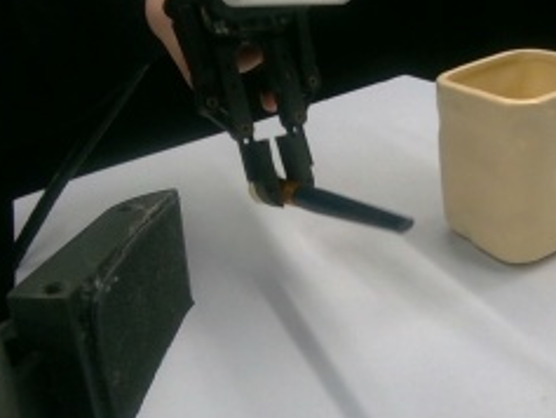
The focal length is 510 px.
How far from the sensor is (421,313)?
0.949 feet

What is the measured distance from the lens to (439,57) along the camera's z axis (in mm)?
990

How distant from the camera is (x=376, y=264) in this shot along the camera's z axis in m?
0.342

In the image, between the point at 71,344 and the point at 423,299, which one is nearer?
the point at 71,344

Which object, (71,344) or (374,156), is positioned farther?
(374,156)

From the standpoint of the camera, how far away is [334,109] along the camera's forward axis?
629mm

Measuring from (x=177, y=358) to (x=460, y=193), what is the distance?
0.661 ft

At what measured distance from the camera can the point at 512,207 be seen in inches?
10.95

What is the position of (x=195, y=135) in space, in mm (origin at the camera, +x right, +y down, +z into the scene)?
(-108, -100, 724)

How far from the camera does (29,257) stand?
17.84 inches

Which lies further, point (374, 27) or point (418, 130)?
point (374, 27)

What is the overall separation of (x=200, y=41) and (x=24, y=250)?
0.267 m

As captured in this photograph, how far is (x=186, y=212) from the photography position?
1.532 feet

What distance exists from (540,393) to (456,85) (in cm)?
17.3

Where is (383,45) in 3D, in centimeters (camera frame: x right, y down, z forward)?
(18.3, -27.9, 87.0)

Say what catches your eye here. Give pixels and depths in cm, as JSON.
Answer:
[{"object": "cream square cup", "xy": [526, 149], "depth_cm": 25.8}, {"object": "makeup brush", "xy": [338, 207], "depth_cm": 26.3}]

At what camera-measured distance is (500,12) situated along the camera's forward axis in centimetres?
107.7

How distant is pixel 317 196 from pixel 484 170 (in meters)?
0.102
